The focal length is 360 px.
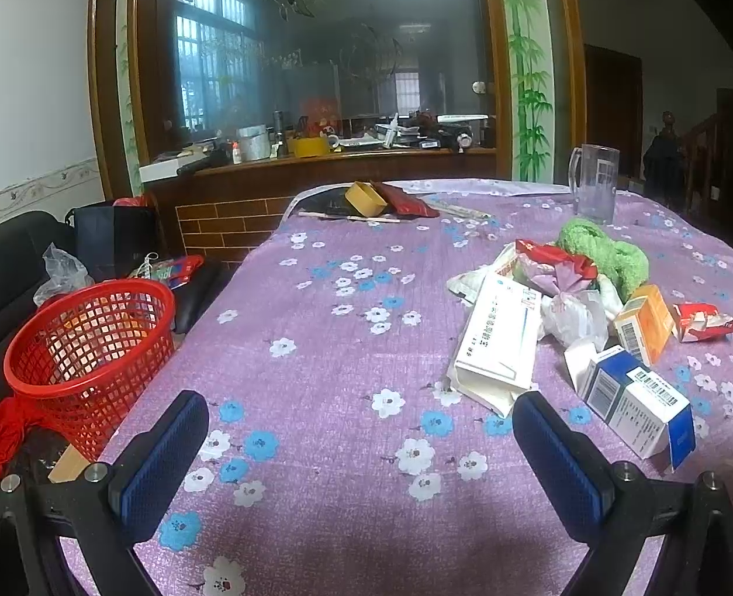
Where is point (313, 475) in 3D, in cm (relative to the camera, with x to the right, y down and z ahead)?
(-3.0, 10.2, 18.8)

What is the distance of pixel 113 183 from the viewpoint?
1163 mm

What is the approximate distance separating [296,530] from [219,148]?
1.19 meters

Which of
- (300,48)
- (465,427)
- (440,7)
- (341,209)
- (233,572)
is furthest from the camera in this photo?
(300,48)

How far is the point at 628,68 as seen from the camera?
117.70 inches

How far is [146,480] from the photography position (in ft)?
0.21

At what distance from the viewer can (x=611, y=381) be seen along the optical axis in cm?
19.1

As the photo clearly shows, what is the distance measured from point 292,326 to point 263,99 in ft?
3.52

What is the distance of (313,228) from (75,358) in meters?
0.42

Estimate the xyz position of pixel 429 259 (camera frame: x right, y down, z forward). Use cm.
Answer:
(8.1, -4.9, 45.6)

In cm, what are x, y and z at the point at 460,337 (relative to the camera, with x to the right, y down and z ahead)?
(8.1, 3.4, 30.3)

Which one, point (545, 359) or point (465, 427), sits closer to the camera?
point (465, 427)

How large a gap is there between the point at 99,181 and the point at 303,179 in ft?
3.75

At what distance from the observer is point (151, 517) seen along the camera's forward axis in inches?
2.46

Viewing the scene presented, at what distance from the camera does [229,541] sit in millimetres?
142

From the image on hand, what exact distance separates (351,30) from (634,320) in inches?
46.11

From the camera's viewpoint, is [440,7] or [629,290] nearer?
[629,290]

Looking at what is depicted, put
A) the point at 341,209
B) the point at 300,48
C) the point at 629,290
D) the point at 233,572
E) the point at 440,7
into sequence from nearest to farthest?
the point at 233,572
the point at 629,290
the point at 341,209
the point at 440,7
the point at 300,48

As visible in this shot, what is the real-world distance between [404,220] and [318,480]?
1.622ft

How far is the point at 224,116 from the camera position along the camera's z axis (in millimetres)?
1132

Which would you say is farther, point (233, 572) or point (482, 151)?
point (482, 151)

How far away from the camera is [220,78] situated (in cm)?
107.2

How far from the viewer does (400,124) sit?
99.5cm
